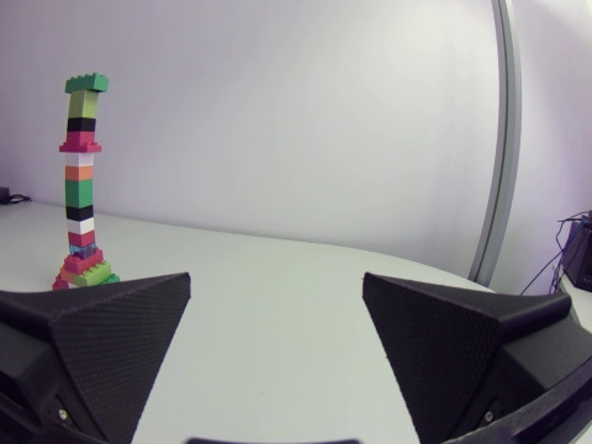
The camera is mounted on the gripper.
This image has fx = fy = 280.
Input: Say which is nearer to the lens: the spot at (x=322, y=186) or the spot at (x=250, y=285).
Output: spot at (x=250, y=285)
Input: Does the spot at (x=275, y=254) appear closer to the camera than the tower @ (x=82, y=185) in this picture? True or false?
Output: False.
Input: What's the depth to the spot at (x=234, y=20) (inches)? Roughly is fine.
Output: 25
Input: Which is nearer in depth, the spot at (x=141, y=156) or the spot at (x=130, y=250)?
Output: spot at (x=130, y=250)
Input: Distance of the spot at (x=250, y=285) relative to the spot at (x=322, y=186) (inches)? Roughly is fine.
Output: 15
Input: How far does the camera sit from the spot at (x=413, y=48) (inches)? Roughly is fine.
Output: 27
